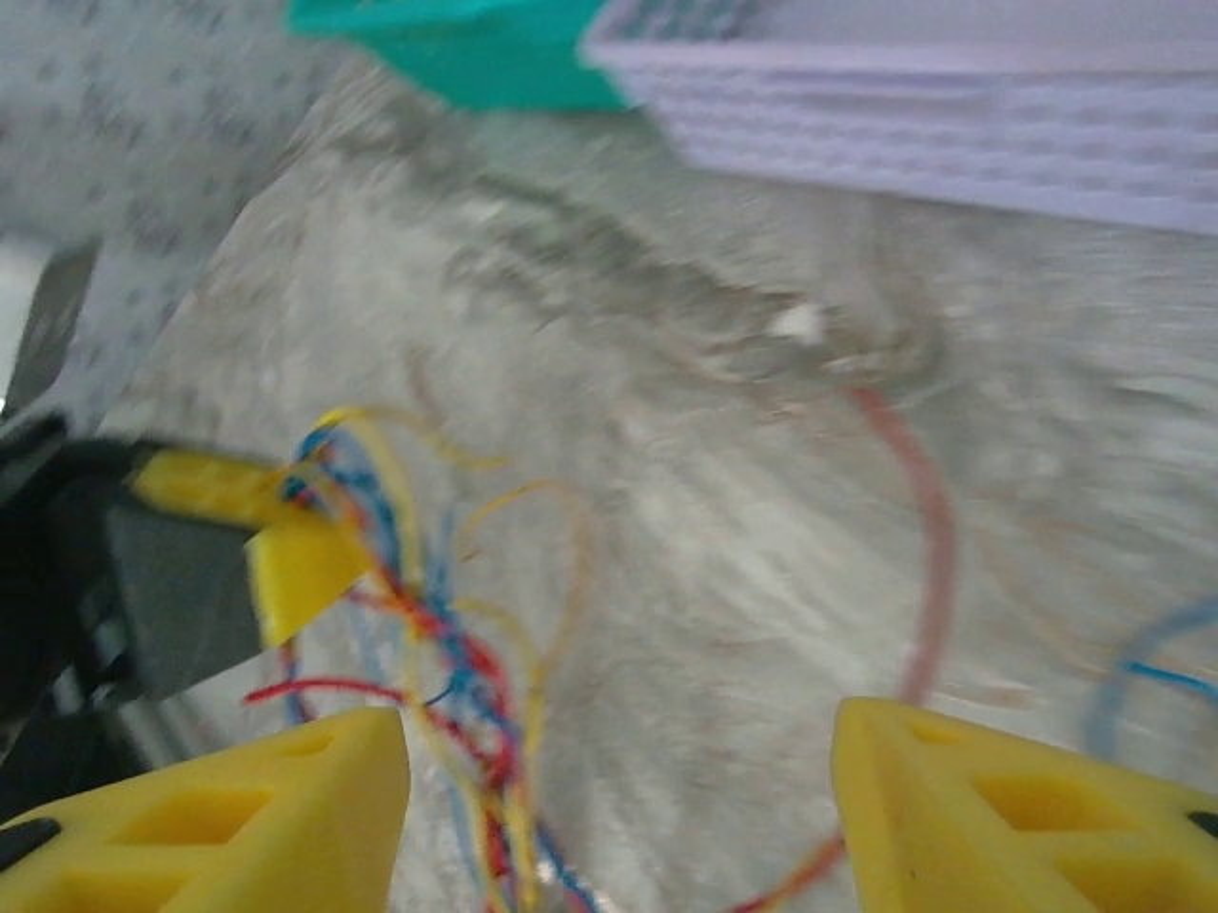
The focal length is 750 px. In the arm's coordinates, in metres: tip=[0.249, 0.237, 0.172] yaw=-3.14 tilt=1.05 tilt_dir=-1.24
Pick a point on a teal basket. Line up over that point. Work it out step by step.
Teal basket: pixel (484, 56)
Spot straight below the gripper: (894, 813)
Offset right in the image ≈ -0.116 m
Offset up in the image ≈ 0.350 m
Image right, in the arm's axes = (cos(yaw), sin(yaw)) = (cos(-3.14), sin(-3.14)) = (-1.000, -0.002)
Image up, in the arm's axes = (-sin(yaw), cos(yaw)) = (0.002, -1.000)
Move = offset right × image right + offset up × image up = -0.116 × (-1.000, -0.002) + 0.350 × (0.002, -1.000) = (0.117, -0.350) m
New position = tip + move = (0.249, 0.237) + (0.117, -0.350) = (0.366, -0.113) m
Distance to move = √(0.117² + (-0.350)²) = 0.369 m
Lined up already (within 0.02 m)? 0.369 ≥ 0.02, so no
